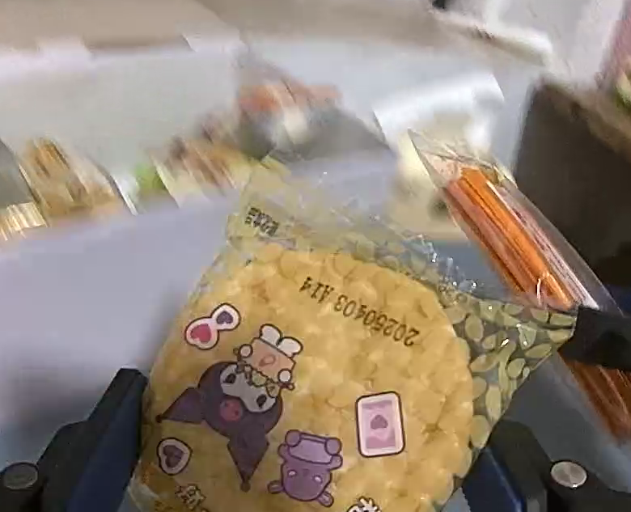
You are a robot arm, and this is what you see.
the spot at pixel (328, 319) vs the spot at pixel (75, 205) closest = the spot at pixel (328, 319)
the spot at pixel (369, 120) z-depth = 0.53 meters
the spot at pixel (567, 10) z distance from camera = 0.64 meters
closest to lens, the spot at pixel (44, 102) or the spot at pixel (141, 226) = the spot at pixel (141, 226)
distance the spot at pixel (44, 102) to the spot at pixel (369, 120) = 0.34 meters
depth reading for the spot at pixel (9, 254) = 0.16 meters
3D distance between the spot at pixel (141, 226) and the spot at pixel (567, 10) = 0.74 meters
